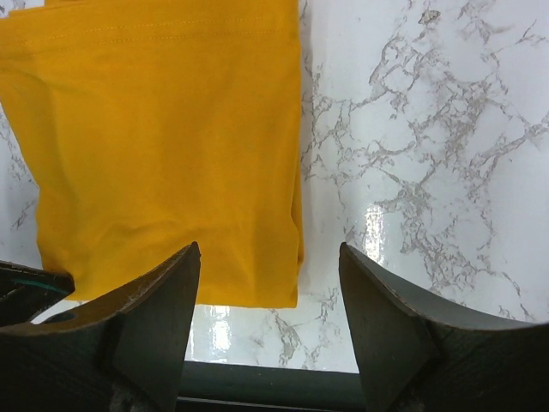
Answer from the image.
Question: What's the horizontal offset of the cloth at pixel [153, 111] from the tool tip in this view?
Answer: The left/right gap between the gripper fingers and the cloth at pixel [153, 111] measures 7.0 cm left.

Question: how much further forward from the gripper tips to the cloth at pixel [153, 111]
Answer: The approach-axis offset between the TCP and the cloth at pixel [153, 111] is 9.6 cm.

